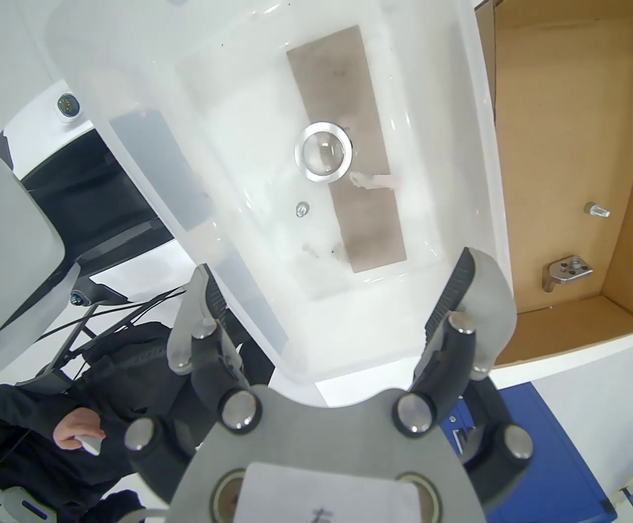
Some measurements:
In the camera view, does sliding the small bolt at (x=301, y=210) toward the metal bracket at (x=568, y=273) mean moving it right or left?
right
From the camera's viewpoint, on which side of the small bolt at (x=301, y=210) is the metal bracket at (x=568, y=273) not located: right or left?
left
